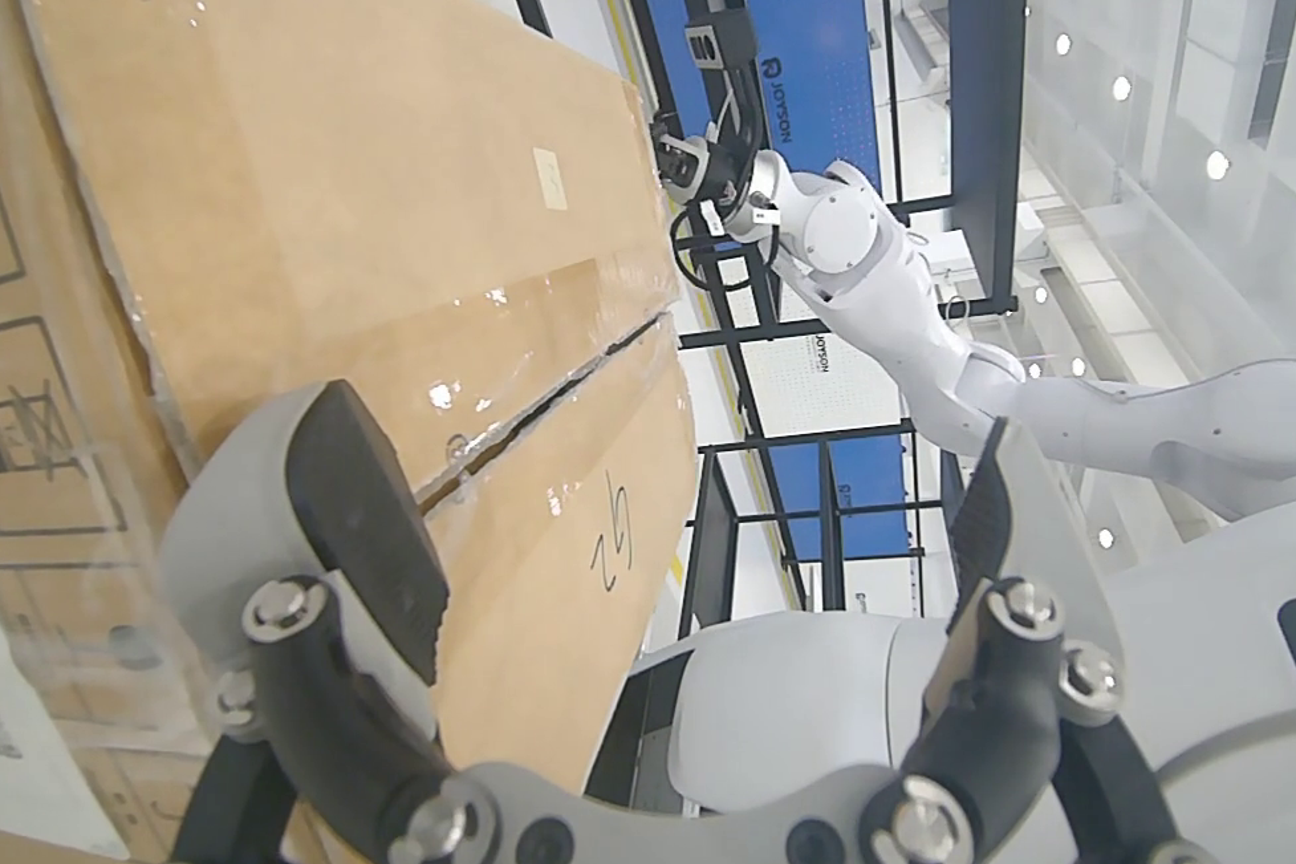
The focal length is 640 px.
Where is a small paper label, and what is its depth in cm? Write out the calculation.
Position in the image: (547, 163)
Endpoints: (543, 148), (557, 210)
Size in the image = √((557 - 543)² + (210 - 148)²) = 64 px
Actual size ≈ 2.1 cm
Depth = focal length · actual size / size in the image = 640 · 2.1 / 64 = 21.0 cm
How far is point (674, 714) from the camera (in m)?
0.608
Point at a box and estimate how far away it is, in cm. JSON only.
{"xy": [199, 154], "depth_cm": 9.0}
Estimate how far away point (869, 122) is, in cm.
294.9
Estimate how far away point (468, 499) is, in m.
0.152
